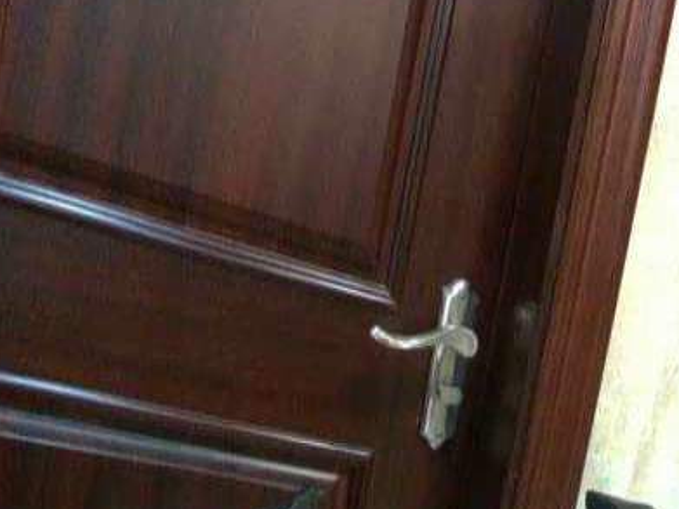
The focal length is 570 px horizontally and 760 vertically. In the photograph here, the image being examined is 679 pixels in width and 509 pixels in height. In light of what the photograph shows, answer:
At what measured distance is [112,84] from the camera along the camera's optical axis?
62.4 cm

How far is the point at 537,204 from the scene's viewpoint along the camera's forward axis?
63.2cm

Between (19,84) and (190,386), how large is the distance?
27.5 centimetres

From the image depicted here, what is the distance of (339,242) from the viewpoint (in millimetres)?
658

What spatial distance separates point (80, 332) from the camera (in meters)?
0.63

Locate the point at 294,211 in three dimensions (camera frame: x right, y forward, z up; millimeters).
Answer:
(-47, 650, 36)

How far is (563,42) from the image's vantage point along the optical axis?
2.080ft

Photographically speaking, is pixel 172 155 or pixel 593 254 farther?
pixel 172 155

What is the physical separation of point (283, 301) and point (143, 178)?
6.78 inches

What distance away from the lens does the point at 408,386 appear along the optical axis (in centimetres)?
67.4

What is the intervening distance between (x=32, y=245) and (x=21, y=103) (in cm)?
10.4

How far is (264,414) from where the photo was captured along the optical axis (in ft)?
2.16

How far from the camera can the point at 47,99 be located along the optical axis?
0.62m

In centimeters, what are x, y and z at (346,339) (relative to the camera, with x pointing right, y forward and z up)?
(1.0, 66.4, -7.4)

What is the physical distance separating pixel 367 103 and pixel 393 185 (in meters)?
0.07

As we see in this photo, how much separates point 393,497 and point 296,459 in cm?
12.5

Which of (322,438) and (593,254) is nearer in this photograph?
(593,254)

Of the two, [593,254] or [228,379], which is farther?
[228,379]

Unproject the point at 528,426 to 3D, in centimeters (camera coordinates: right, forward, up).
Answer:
(20.3, 57.5, -13.7)

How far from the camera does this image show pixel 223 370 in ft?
2.14

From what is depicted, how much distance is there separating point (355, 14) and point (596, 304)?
0.35 metres
